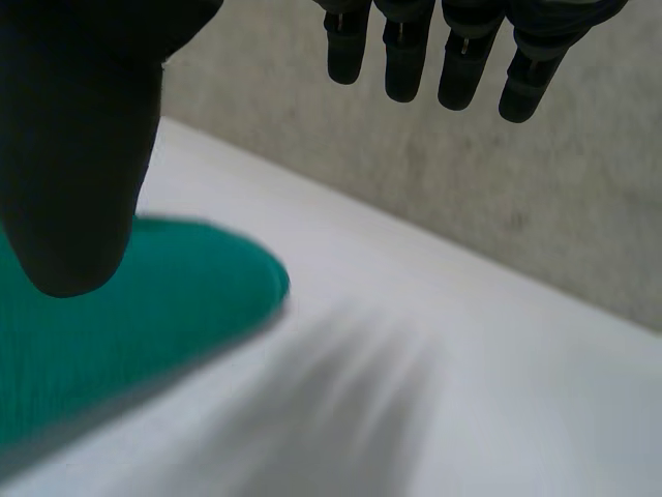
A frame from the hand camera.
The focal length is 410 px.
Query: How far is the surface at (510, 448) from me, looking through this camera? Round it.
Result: 25 cm.
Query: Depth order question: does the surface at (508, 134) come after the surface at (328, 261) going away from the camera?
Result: Yes.
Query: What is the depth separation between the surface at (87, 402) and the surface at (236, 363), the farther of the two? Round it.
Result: 5 cm.
